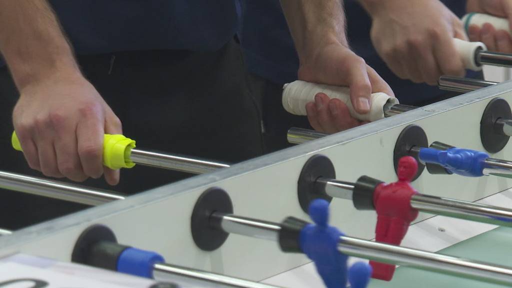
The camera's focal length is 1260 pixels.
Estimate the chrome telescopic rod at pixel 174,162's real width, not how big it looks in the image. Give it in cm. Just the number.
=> 1.5
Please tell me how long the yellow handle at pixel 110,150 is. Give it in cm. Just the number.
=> 12.4
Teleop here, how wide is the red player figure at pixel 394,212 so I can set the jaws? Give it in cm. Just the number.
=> 3.6
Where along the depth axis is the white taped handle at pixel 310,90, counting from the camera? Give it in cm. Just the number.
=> 156.9
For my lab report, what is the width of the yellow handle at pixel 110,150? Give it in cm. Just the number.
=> 3.3
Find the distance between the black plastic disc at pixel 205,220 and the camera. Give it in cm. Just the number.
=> 106.5
